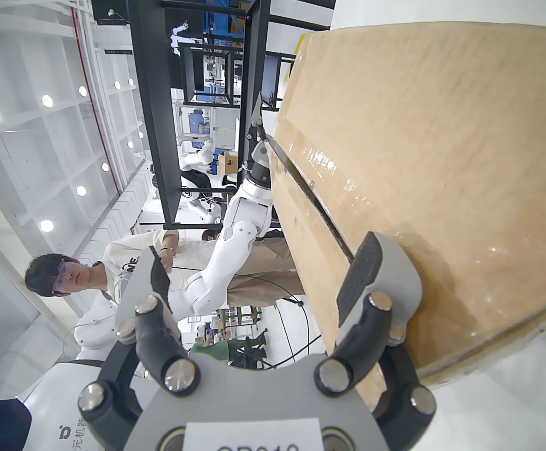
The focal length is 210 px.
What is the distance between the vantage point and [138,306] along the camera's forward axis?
0.08 metres

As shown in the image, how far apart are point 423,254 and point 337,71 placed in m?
0.15

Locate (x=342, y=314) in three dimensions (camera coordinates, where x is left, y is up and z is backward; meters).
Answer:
(-0.031, -0.035, -0.083)

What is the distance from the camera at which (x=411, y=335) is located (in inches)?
3.38

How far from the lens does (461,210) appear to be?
0.07m

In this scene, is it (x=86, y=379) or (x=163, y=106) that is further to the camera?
(x=163, y=106)

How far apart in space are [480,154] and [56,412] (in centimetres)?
61.4

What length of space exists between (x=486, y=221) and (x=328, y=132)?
0.12 metres

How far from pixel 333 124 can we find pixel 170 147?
0.81 metres

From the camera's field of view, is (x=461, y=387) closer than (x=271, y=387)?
No

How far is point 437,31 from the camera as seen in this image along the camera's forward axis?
0.248 feet

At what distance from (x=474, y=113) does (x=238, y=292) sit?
0.90m

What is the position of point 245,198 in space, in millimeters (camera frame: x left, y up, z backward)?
(43, 56, -424)

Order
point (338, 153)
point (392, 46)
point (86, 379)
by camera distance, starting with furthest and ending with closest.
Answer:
point (86, 379) > point (338, 153) > point (392, 46)

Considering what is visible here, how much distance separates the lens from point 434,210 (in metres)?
0.08

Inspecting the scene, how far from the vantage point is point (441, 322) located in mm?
75

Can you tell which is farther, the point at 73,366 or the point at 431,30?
the point at 73,366

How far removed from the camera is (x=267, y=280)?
91.4cm

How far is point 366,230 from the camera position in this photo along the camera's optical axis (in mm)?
118

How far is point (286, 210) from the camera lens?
0.25m

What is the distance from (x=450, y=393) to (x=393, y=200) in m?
0.29

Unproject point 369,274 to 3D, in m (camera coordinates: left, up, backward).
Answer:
(-0.041, -0.019, -0.080)

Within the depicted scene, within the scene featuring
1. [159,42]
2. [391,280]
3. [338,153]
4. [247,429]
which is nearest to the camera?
[247,429]
